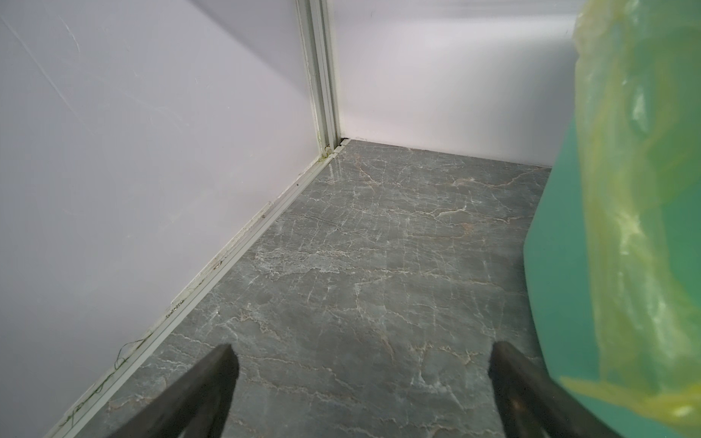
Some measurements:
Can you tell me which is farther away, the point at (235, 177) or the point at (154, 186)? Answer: the point at (235, 177)
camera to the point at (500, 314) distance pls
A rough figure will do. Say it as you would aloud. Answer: twenty-one centimetres
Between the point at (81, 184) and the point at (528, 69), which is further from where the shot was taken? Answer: the point at (528, 69)
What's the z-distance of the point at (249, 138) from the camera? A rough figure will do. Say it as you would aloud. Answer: thirty-five centimetres
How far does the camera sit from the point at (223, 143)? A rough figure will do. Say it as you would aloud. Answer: thirty-two centimetres
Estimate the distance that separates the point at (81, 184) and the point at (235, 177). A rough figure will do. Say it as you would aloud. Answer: fifteen centimetres
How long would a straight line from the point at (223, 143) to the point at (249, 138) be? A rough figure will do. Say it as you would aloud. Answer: four centimetres
